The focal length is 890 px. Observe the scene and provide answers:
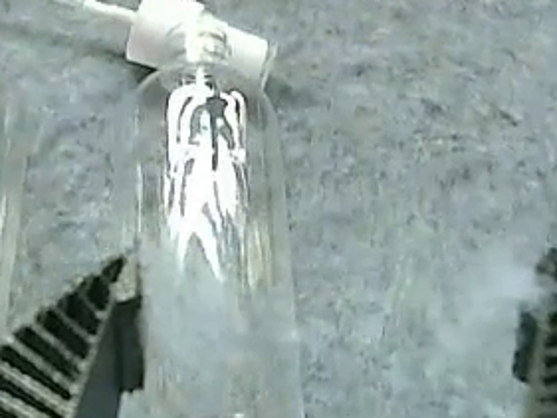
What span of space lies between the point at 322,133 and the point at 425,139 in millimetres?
30

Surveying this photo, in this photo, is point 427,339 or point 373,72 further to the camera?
point 373,72

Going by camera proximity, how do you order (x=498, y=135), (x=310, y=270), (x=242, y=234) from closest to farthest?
(x=242, y=234)
(x=310, y=270)
(x=498, y=135)

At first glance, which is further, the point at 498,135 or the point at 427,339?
the point at 498,135

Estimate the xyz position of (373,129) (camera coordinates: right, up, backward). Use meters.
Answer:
(0.027, 0.023, -0.259)

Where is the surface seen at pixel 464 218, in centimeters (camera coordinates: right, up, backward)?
(5.0, -0.2, -24.7)

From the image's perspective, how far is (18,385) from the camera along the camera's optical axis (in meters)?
0.104

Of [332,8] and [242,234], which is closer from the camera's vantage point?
[242,234]

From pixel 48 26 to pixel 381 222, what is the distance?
11.5cm

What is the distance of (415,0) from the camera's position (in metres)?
0.288

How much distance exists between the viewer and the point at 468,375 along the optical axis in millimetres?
224

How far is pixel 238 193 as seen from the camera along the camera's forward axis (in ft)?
0.692

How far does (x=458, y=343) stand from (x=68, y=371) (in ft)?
0.447

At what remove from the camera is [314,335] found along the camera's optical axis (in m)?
0.224

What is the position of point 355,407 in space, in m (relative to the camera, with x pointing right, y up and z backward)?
(0.018, -0.046, -0.216)

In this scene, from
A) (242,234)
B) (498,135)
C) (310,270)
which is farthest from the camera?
(498,135)

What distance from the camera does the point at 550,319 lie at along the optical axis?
116 millimetres

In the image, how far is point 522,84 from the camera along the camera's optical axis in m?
0.275

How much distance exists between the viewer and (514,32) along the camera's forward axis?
28.6cm

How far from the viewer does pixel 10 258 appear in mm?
221

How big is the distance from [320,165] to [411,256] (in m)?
0.035

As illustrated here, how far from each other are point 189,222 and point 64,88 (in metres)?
0.073

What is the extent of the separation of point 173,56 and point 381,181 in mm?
67
